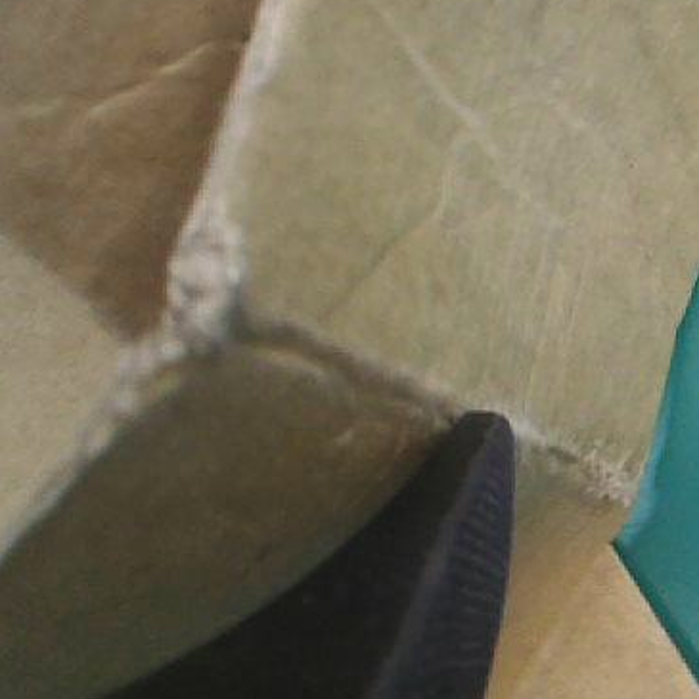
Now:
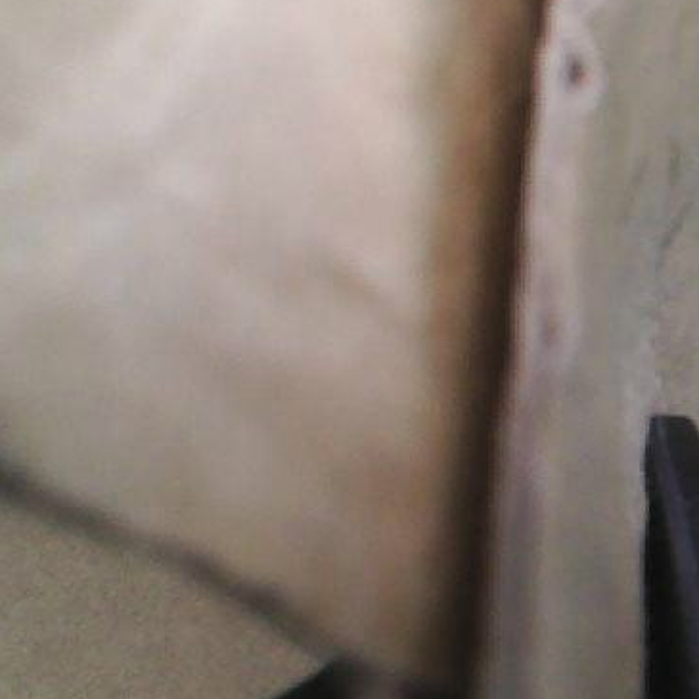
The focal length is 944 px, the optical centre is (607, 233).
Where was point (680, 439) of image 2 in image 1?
on the gripper
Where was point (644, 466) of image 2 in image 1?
on the gripper
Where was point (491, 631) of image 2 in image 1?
on the gripper
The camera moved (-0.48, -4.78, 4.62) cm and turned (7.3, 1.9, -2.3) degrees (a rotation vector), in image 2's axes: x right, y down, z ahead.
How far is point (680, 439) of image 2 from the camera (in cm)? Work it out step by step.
Same point in image 1: it moves with the camera, so can't triangulate
Estimated depth ≈ 10.9 cm
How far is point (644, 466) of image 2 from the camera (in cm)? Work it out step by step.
Same point in image 1: it moves with the camera, so can't triangulate
Estimated depth ≈ 10.2 cm
